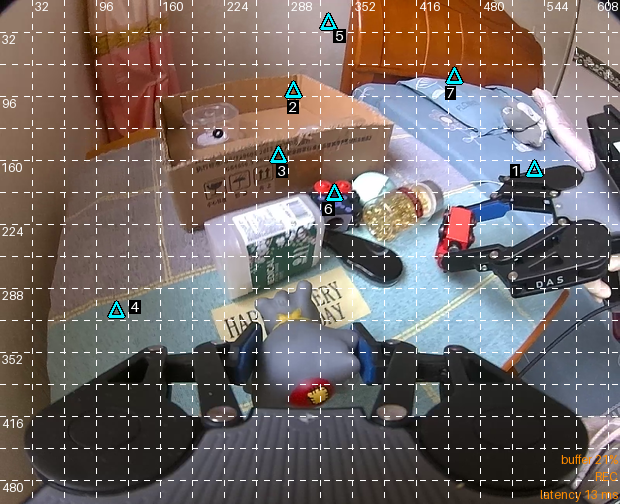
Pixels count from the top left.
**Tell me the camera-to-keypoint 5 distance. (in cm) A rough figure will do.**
about 88 centimetres

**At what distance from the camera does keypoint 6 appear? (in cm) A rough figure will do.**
about 28 centimetres

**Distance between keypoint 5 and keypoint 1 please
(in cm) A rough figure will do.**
about 97 centimetres

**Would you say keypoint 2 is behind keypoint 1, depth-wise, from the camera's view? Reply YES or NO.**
NO

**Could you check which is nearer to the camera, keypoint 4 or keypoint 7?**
keypoint 4

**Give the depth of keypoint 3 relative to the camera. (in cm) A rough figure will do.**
about 25 centimetres

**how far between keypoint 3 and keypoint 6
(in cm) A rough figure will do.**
about 7 centimetres

